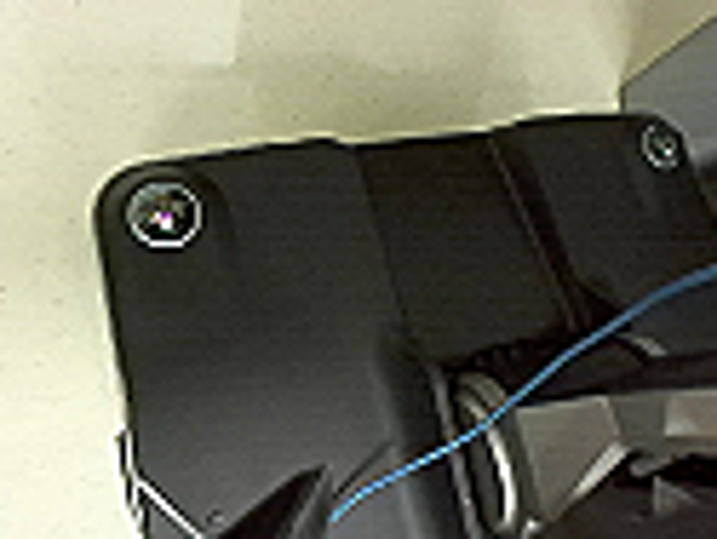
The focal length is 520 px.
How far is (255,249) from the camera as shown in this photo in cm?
44.3

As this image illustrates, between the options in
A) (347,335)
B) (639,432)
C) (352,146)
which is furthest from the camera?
(352,146)

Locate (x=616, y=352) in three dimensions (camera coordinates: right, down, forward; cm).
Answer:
(20.2, 6.5, 39.2)

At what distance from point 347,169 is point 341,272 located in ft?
0.321

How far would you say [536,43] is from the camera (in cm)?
92.5

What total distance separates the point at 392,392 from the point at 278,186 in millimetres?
202

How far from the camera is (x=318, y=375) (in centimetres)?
42.2

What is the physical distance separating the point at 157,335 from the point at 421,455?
0.729 ft

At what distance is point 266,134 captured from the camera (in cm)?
76.4

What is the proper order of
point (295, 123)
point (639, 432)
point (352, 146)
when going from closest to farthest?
point (639, 432), point (352, 146), point (295, 123)

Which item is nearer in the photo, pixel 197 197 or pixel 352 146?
pixel 197 197

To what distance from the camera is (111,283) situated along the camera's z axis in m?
0.414

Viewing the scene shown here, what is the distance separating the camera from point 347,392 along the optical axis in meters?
0.419

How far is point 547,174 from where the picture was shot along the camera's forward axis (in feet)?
1.746

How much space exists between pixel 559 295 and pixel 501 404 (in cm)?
20.8

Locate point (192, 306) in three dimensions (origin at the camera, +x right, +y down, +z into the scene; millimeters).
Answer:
(-130, 29, 423)

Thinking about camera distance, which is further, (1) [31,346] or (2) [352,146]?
(1) [31,346]

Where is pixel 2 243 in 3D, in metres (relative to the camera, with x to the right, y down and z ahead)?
(-0.419, -0.031, 0.659)

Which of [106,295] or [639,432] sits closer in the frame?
[639,432]

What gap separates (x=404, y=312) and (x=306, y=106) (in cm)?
43.8

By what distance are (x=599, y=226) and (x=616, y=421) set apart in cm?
29.5

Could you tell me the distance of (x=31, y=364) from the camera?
643 millimetres

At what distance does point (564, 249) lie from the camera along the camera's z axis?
50.9 centimetres
